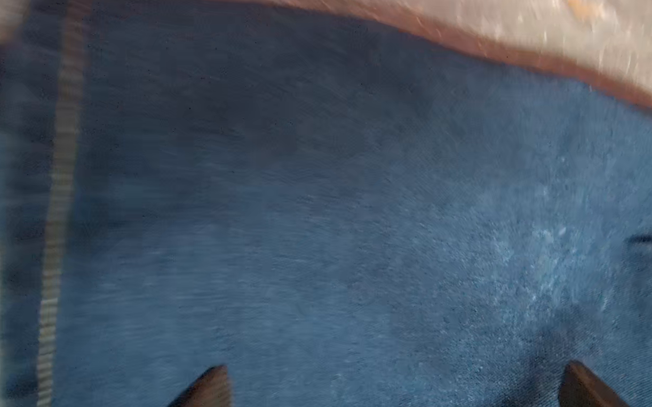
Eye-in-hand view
What distance is the spot at (203, 159) from the camera at?
6.1 inches
Find out if the spot at (276, 254) is farther than 9 inches from the camera
(yes/no)
no
If I'm looking through this camera, how far away is the spot at (370, 355)?
6.7 inches
depth of the spot at (523, 62)
7.1 inches
Looking at this photo, what's the depth of the spot at (440, 128)?
6.5 inches
Less than 3.6 inches between the lens and the spot at (438, 212)? (yes/no)
no
Please tell me the depth of the spot at (271, 373) as seen from the camera.
6.6 inches
Find the distance between the spot at (440, 128) and the spot at (523, 62).
2.8 inches
